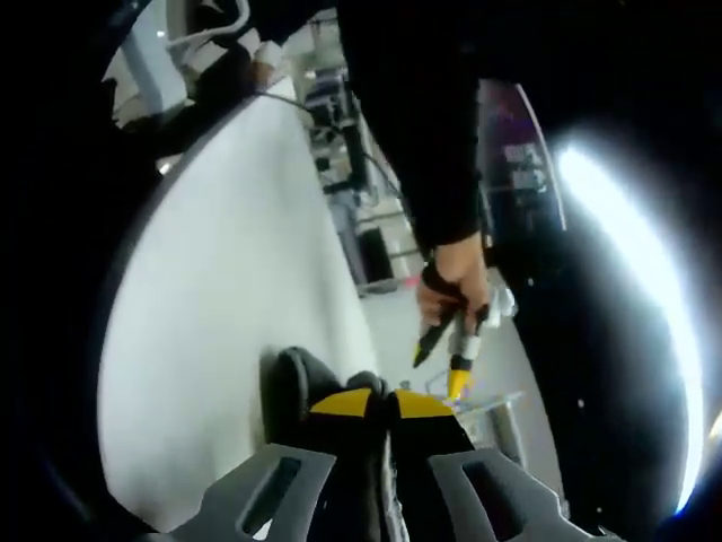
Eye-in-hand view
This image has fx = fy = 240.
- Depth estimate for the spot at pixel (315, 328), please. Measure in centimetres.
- approx. 24.8 cm
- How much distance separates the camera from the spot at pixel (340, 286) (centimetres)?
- approx. 52.2 cm
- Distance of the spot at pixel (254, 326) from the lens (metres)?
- approx. 0.123 m
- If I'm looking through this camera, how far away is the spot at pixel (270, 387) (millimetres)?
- approx. 118 mm
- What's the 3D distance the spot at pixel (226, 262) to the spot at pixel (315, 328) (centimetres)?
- approx. 15.4 cm
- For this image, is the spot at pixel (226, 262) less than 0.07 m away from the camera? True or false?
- false
